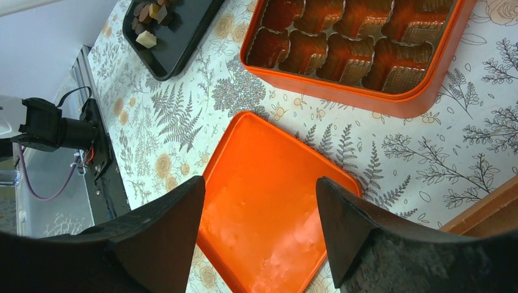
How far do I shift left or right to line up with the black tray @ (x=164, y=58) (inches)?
6.8 left

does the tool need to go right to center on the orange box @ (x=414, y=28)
Yes

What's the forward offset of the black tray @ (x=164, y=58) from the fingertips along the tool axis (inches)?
13.5

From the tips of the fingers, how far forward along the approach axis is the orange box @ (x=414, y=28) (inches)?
6.1

